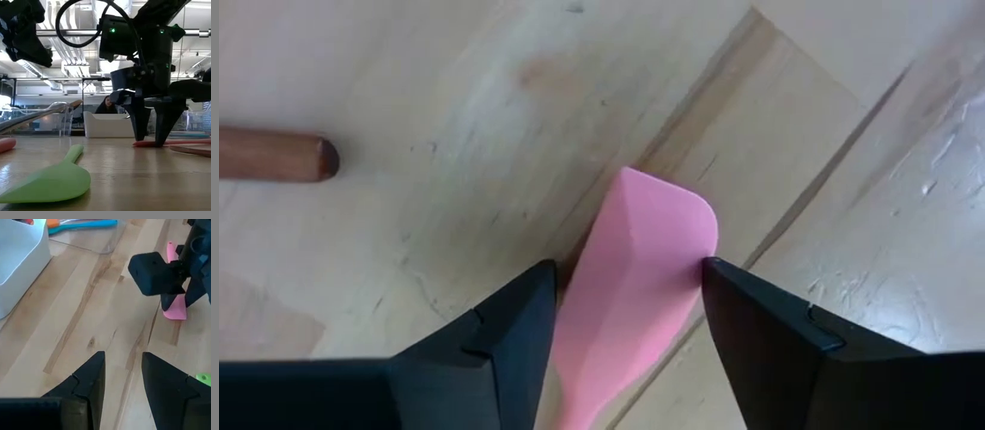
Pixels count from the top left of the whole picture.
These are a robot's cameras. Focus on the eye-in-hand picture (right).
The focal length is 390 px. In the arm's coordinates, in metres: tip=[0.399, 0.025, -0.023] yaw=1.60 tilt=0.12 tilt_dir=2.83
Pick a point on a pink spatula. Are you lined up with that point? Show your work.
Pink spatula: pixel (632, 286)
Going straight down, the gripper lands at: (638, 279)
Offset right in the picture ≈ -0.004 m
Offset up in the picture ≈ 0.006 m
Picture right, in the arm's axes = (cos(yaw), sin(yaw)) = (cos(1.60), sin(1.60)) = (-0.029, 1.000)
Picture up, in the arm's axes = (-sin(yaw), cos(yaw)) = (-1.000, -0.029)
Move = offset right · picture right + offset up · picture up = -0.004 · (-0.029, 1.000) + 0.006 · (-1.000, -0.029) = (-0.006, -0.004) m
Target = tip + move = (0.399, 0.025) + (-0.006, -0.004) = (0.393, 0.021) m
Length of the move = √((-0.006)² + (-0.004)²) = 0.007 m
Lined up (within 0.02 m)? 0.007 < 0.02, so yes
